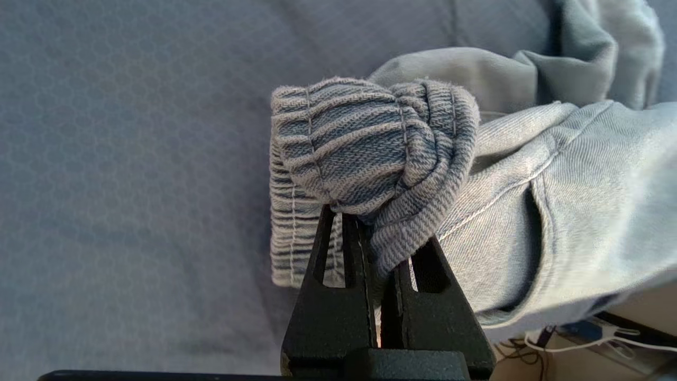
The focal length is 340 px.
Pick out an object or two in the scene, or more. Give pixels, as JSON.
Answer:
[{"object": "gathered waistband", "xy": [365, 153]}]

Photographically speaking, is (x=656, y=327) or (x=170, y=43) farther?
(x=656, y=327)

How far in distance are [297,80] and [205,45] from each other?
0.050 meters

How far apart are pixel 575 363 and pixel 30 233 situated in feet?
5.322

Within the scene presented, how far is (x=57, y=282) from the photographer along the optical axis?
17.3cm

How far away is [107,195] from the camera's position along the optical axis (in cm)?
17.8

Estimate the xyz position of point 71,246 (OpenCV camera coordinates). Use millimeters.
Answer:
(-136, 26, 174)

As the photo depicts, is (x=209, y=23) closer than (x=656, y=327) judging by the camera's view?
Yes

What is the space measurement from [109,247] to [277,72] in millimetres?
130

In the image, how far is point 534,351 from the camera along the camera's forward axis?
128.1cm

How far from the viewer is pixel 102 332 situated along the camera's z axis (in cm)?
18.4

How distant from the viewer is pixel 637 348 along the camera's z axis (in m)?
1.162

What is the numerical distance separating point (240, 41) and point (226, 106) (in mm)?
35

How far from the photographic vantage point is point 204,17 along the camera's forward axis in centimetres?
17.6

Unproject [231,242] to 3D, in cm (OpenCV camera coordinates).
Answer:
(-6.5, 2.9, 21.0)

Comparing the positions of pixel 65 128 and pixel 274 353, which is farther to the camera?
pixel 274 353

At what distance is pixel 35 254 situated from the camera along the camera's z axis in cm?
16.8

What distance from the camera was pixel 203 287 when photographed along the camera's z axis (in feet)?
0.675
